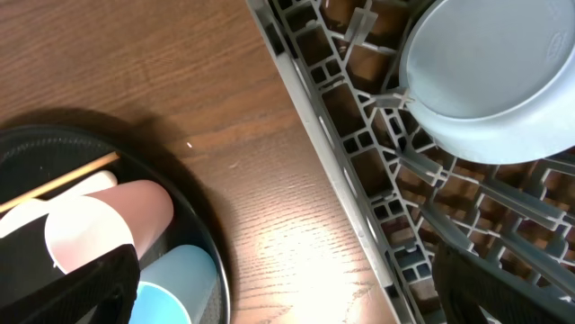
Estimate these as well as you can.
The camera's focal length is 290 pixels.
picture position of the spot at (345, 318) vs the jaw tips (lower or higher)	lower
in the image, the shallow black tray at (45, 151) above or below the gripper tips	above
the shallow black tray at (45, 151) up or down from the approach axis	down
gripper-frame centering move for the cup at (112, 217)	left 137 mm, then down 65 mm
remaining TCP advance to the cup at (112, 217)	117 mm
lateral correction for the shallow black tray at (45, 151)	left
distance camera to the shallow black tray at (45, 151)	309 mm
